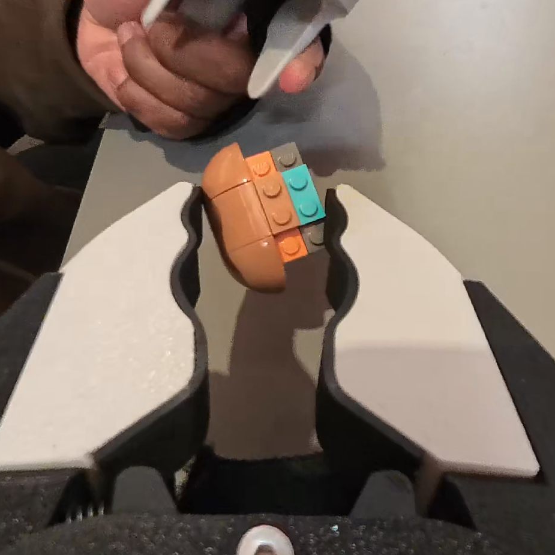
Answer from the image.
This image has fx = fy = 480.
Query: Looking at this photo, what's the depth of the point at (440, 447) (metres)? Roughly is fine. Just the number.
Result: 0.07
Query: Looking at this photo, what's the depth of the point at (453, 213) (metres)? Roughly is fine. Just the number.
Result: 0.20
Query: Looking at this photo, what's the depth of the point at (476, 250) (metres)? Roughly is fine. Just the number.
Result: 0.19
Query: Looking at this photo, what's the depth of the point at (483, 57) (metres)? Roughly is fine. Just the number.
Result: 0.23
